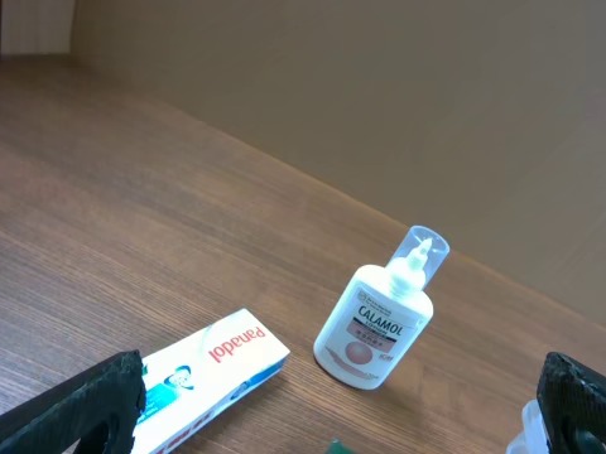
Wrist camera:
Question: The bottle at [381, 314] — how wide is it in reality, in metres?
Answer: 0.061

